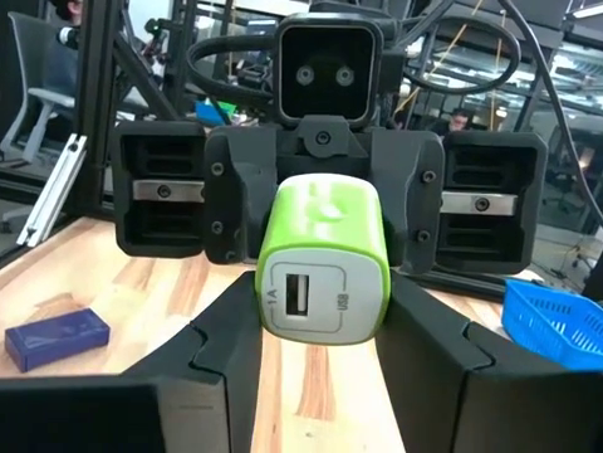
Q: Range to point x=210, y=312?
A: Roughly 7.9 centimetres.
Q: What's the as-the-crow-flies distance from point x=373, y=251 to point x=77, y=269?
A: My estimate is 40.3 centimetres.
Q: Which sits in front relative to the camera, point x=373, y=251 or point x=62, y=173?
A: Point x=373, y=251 is closer to the camera.
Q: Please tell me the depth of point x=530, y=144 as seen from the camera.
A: The depth is 16.9 centimetres.
